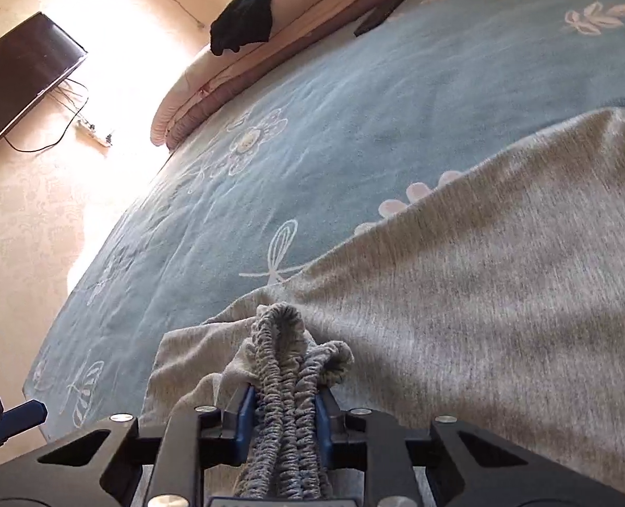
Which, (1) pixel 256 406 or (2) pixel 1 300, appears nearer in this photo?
(1) pixel 256 406

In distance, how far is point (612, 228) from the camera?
5.32 inches

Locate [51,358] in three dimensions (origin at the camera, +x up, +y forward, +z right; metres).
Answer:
(-0.225, 0.724, -0.598)

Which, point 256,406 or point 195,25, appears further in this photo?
point 195,25

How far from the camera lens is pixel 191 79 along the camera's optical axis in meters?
1.088

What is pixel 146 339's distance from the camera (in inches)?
15.68

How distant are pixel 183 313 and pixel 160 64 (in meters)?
2.089

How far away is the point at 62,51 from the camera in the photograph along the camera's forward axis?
1.434m

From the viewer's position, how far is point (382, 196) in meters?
0.282

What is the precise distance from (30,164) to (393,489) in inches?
74.65

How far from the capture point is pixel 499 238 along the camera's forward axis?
179 millimetres

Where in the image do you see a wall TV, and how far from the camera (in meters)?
(11, 76), 1.237 meters

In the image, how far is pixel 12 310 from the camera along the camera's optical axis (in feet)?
4.045

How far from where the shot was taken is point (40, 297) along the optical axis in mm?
1335

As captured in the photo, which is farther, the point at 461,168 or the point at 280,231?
the point at 280,231

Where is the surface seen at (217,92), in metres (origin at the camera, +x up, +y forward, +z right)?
(0.503, 1.101, -0.281)

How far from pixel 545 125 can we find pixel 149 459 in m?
0.274

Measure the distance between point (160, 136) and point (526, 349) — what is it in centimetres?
146.9
